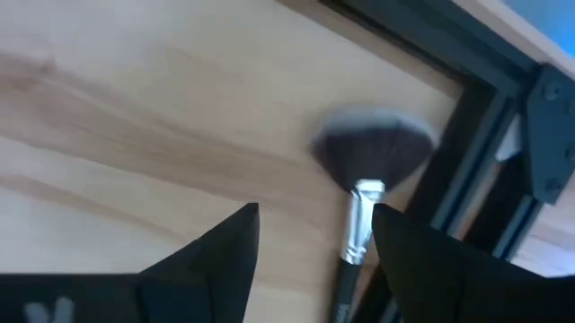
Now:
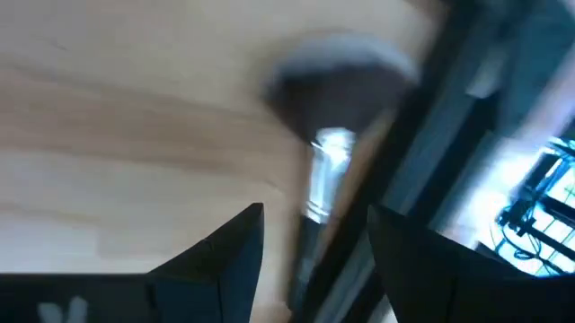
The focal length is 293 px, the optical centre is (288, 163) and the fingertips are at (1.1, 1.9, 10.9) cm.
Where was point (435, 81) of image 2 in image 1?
[461, 146]
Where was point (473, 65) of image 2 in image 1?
[495, 135]
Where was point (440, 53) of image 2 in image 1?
[461, 122]
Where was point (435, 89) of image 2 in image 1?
[463, 153]
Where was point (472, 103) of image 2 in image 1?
[500, 167]
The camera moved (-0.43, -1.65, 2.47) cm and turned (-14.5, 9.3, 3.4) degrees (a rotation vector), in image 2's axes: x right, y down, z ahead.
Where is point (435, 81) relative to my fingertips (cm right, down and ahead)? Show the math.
In image 1: (461, 146)
Lens distortion: small
With the camera's turn undone = (461, 146) rotated by (14.5, -9.3, -3.4) degrees = (405, 64)
Shift in x = 405 - 435 = -30 px
Pixels from centre = 405 - 288 = 117 px
Depth = (focal length * move right - pixels from centre * move ahead) / shift = (293 * (-0.43) - 117 * 2.47) / (-30) = (-125.99 - 288.99) / (-30) = -414.98 / (-30) = 13.8 cm
Right of the camera = (x - centre x) * depth / focal length = (435 - 288) * 13.8 / 293 = 6.9 cm
Down from the camera = (y - centre y) * depth / focal length = (81 - 163) * 13.8 / 293 = -3.9 cm
Offset = (right, down, depth) - fingertips = (6.9, -3.9, 13.8) - (1.1, 1.9, 10.9) = (5.8, -5.8, 2.9) cm
Between the fingers? no
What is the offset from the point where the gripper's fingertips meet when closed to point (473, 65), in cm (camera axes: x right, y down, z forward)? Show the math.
In image 1: (495, 135)
Lens distortion: small
With the camera's turn undone = (495, 135) rotated by (14.5, -9.3, -3.4) degrees = (436, 52)
Shift in x = 436 - 473 = -37 px
Pixels from centre = 436 - 288 = 148 px
Depth = (focal length * move right - pixels from centre * move ahead) / shift = (293 * (-0.43) - 148 * 2.47) / (-37) = (-125.99 - 365.56) / (-37) = -491.55 / (-37) = 13.3 cm
Right of the camera = (x - centre x) * depth / focal length = (473 - 288) * 13.3 / 293 = 8.4 cm
Down from the camera = (y - centre y) * depth / focal length = (65 - 163) * 13.3 / 293 = -4.4 cm
Offset = (right, down, depth) - fingertips = (8.4, -4.4, 13.3) - (1.1, 1.9, 10.9) = (7.3, -6.3, 2.4) cm
Between the fingers? no
